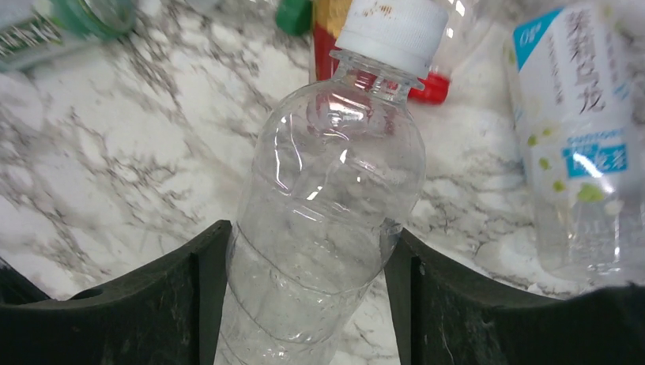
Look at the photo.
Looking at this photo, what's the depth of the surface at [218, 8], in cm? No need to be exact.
32 centimeters
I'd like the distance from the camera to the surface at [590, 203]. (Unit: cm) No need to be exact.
21 centimeters
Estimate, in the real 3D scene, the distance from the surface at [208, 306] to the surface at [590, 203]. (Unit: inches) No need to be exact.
9 inches
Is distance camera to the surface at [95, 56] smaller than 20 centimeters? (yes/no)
no
